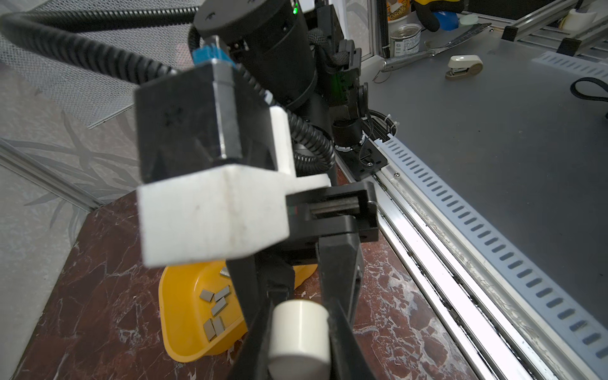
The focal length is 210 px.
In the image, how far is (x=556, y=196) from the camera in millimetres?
294

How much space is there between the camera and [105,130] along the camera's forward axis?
0.594 m

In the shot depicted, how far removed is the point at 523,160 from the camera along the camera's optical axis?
336mm

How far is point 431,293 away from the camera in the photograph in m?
0.275

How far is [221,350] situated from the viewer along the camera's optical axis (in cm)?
28.9

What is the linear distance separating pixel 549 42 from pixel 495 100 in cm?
22.8

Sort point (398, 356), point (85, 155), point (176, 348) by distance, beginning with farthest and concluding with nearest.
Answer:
point (85, 155) > point (176, 348) > point (398, 356)

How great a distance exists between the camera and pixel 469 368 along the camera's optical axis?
22.7 centimetres

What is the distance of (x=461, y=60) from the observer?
18.55 inches

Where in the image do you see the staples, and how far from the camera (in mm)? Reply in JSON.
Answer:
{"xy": [218, 307], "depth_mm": 340}

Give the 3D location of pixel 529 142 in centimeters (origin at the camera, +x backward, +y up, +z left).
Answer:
(-35.0, 7.2, -37.2)

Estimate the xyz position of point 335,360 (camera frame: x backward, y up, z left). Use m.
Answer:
(-0.065, -0.049, -0.010)

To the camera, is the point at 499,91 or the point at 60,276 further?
the point at 60,276

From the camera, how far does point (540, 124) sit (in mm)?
362

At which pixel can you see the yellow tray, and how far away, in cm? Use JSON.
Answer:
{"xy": [184, 324], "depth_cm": 31.4}

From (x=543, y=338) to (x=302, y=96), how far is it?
1.093 ft

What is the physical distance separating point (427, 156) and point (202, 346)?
471mm

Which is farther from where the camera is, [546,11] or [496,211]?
[546,11]

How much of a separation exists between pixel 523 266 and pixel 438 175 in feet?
0.515

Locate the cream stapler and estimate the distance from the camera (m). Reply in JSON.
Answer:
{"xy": [465, 66], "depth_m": 0.474}
